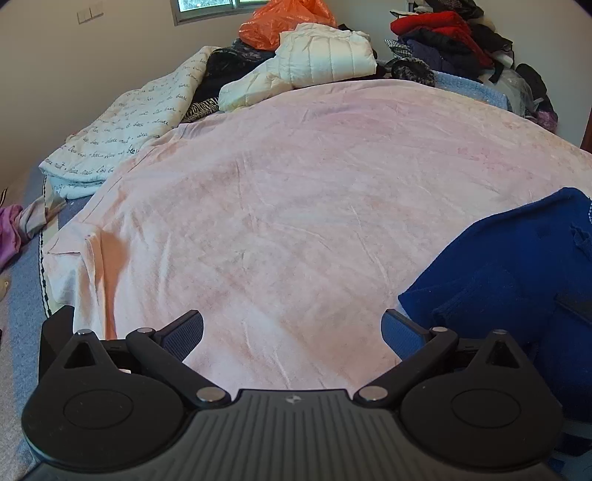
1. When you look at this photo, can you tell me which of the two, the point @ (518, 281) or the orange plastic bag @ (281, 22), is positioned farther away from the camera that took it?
orange plastic bag
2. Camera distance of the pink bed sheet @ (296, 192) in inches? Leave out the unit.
12.5
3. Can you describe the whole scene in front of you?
I'm looking across a bed covered with a pale pink sheet, with my two black gripper fingers open in the foreground. Folded bedding, an orange plastic bag and a pile of clothes sit along the far side, and a dark blue piece of clothing lies on the right. Behind the bed are plain walls and part of a window.
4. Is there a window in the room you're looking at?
Yes, partly visible at the top.
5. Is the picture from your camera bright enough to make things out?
Yes, it's well lit and fairly clear.
